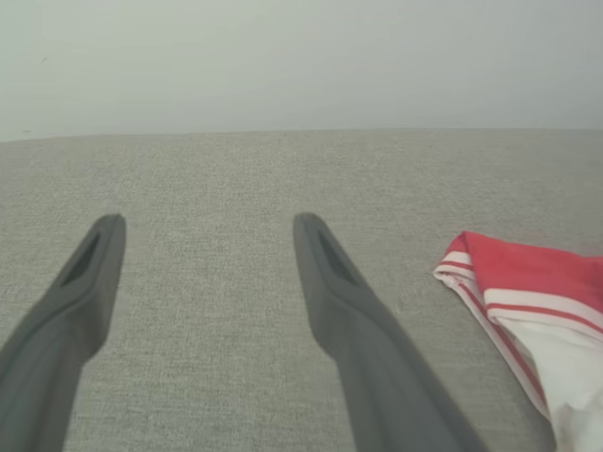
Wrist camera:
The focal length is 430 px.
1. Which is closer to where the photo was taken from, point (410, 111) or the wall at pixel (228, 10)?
the wall at pixel (228, 10)
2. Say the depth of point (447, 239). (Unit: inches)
~11.6 inches
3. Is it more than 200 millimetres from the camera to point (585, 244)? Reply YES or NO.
YES
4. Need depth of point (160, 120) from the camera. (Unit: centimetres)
~60.3 centimetres
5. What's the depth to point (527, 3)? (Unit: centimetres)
~54.9 centimetres
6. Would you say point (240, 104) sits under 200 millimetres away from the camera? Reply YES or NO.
NO
